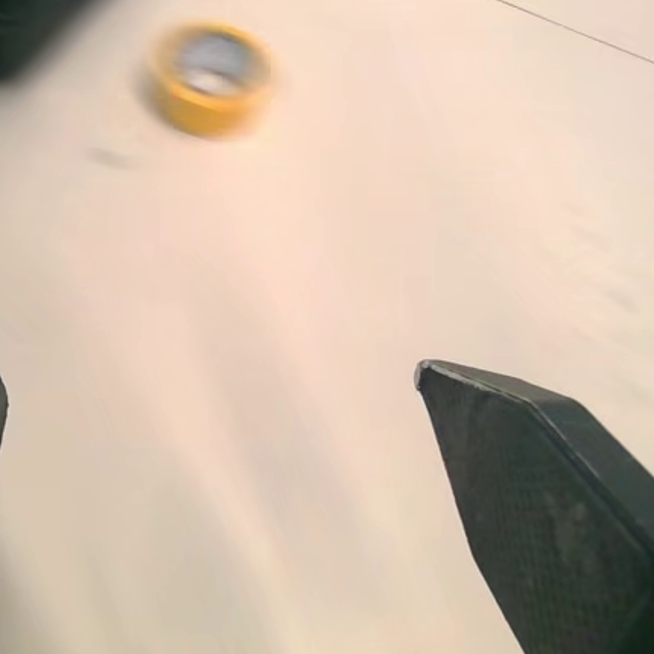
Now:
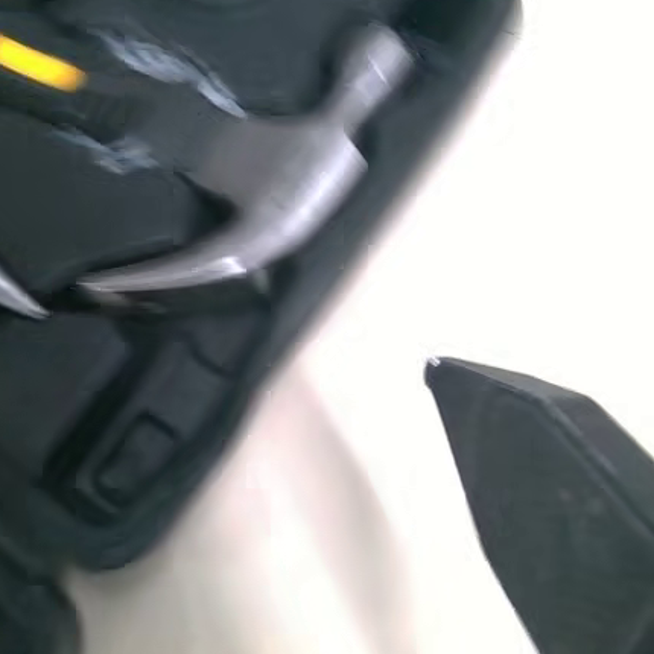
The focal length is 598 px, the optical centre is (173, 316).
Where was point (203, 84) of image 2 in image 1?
out of view
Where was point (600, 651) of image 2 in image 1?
on the gripper
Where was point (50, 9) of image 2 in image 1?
out of view
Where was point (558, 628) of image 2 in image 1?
on the gripper
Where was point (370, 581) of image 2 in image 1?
[117, 64]
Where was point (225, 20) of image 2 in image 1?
out of view
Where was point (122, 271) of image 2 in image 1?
out of view
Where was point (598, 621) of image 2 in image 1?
on the gripper
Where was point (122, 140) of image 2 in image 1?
out of view
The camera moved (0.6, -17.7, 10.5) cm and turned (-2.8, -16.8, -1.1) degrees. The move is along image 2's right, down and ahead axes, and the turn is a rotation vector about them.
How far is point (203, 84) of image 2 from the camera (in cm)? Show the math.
In image 1: out of view, so can't triangulate
Estimated depth ≈ 17.0 cm
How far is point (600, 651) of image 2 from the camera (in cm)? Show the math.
In image 1: it moves with the camera, so can't triangulate
Estimated depth ≈ 6.2 cm
